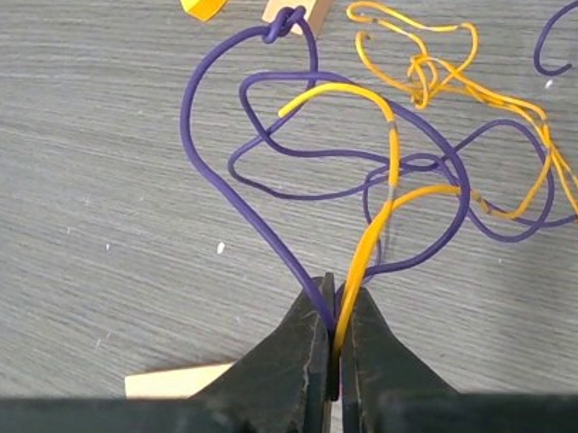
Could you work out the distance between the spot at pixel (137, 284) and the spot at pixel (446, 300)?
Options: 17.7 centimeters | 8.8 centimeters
17.7 centimeters
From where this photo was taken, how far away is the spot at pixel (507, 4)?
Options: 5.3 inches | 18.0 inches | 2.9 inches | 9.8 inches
9.8 inches
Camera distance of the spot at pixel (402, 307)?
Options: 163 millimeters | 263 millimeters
263 millimeters
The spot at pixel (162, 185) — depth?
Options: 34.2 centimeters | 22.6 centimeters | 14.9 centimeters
34.2 centimeters
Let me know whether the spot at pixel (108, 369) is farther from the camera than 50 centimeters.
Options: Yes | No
No
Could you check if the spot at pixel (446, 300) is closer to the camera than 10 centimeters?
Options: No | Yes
No
